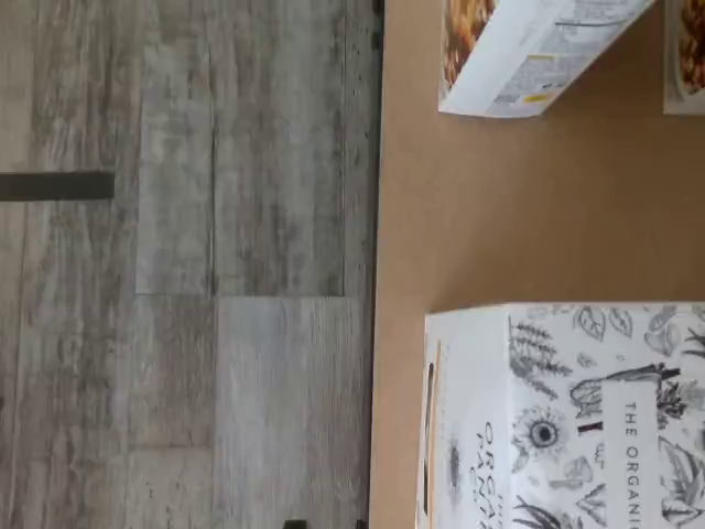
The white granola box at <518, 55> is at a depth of 11.1 in.
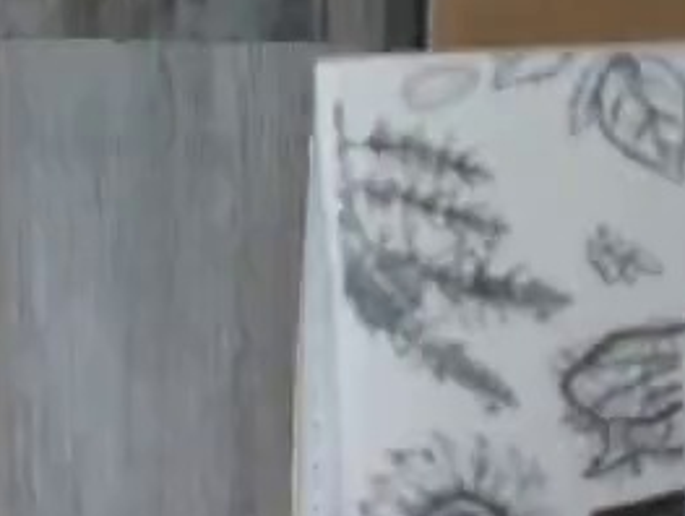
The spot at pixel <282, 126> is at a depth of 15.1 in.
